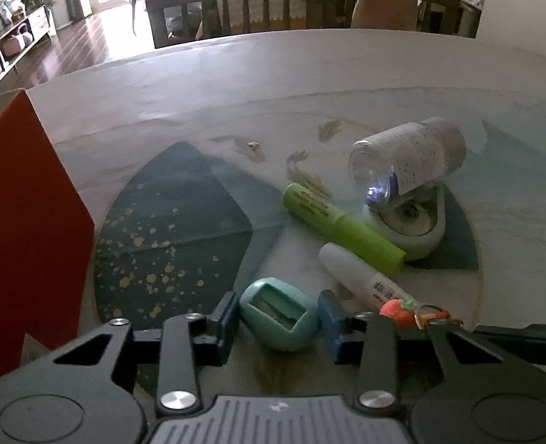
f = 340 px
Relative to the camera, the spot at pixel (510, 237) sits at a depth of 19.1 cm.
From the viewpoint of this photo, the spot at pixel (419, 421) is 5.0 cm away.
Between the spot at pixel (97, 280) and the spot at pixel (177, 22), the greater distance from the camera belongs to the spot at pixel (177, 22).
